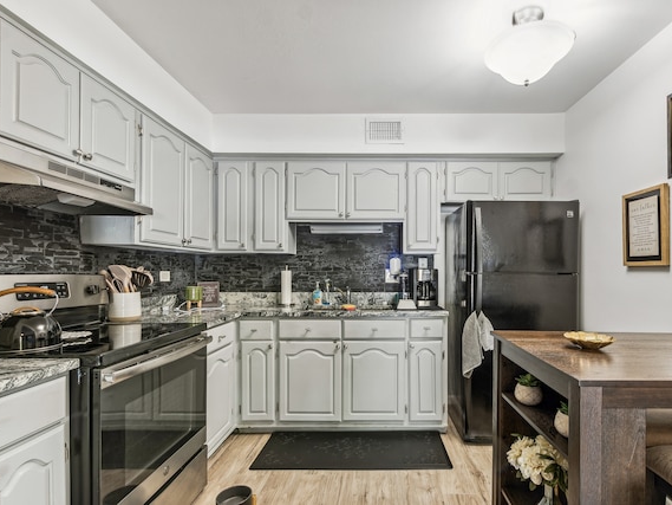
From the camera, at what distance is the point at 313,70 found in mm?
2467

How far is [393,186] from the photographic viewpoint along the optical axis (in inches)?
128

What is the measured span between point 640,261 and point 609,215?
18.0 inches

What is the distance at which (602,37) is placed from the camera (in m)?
2.12

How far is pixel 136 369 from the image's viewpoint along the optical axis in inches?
60.2

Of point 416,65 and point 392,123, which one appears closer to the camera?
point 416,65

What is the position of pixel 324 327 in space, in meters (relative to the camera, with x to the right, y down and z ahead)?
(-0.09, 0.57, 2.99)

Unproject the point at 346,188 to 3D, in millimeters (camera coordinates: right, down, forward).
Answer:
(86, -533, 3259)

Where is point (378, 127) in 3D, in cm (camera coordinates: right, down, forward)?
(34, -102, 319)

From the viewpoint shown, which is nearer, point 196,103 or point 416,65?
point 416,65

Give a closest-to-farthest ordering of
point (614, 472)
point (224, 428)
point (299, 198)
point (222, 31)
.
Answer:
1. point (614, 472)
2. point (222, 31)
3. point (224, 428)
4. point (299, 198)

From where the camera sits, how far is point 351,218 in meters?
3.26

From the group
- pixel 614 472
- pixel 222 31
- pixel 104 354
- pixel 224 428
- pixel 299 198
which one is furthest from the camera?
pixel 299 198

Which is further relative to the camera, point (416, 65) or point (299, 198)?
point (299, 198)

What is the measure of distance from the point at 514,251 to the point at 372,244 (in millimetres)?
1184

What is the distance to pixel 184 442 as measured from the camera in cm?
200

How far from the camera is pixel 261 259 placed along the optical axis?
140 inches

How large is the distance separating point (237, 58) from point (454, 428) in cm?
307

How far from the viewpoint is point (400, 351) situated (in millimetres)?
3004

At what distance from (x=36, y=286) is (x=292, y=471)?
1.80 metres

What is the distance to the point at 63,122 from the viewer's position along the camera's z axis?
164 centimetres

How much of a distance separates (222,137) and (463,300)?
7.58 ft

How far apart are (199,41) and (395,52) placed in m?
1.11
